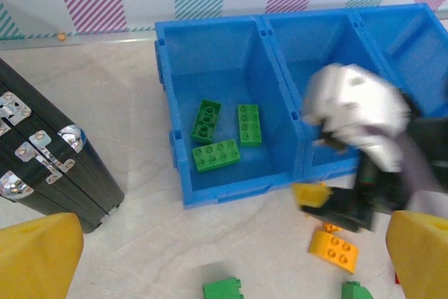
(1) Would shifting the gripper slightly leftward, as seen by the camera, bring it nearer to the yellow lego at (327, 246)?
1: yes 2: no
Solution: 2
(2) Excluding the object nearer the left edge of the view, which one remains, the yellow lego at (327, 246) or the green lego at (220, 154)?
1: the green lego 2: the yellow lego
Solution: 2
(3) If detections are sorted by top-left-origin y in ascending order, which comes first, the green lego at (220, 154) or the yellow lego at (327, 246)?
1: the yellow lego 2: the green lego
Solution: 2
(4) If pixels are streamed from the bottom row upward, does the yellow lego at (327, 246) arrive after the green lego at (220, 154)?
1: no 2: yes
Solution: 1
